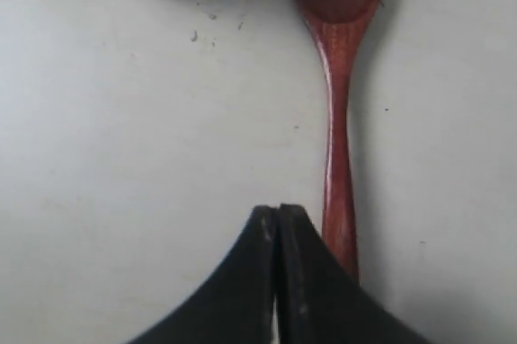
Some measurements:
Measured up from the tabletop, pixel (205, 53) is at 0 mm.
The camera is 178 mm above the tabletop.
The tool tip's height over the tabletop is 54 mm.
